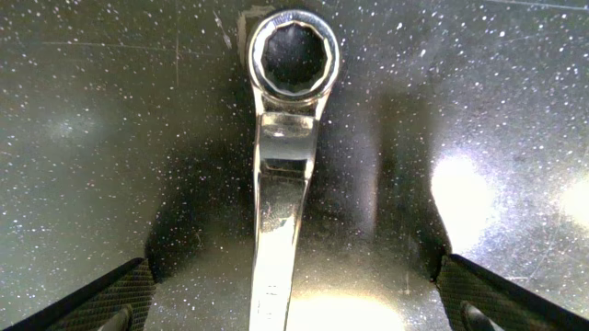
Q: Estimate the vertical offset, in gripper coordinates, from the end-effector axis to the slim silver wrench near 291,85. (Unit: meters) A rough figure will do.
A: 0.06 up
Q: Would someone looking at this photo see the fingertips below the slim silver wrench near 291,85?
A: yes
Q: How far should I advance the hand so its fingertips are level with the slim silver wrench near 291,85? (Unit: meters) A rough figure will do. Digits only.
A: 0.01
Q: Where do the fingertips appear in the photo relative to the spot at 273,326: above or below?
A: above
